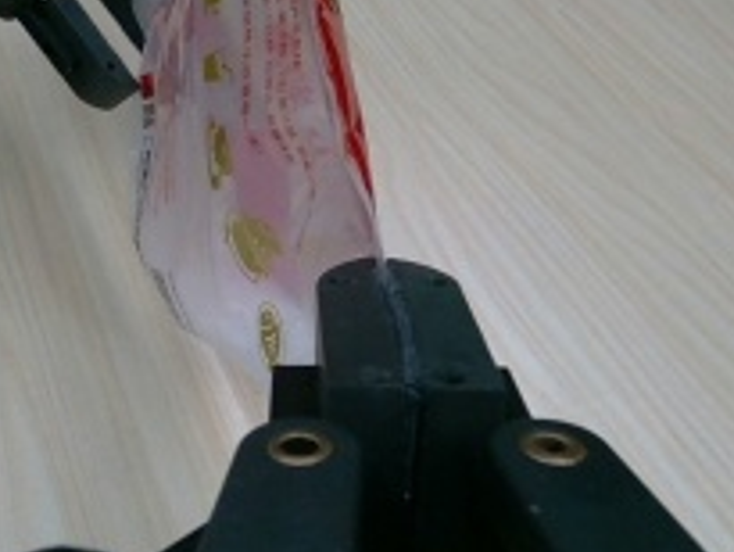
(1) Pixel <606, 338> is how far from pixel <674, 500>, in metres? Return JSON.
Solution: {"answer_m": 0.071}
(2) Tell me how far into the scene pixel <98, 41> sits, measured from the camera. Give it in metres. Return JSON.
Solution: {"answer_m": 0.252}
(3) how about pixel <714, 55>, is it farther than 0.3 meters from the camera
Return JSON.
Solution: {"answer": true}
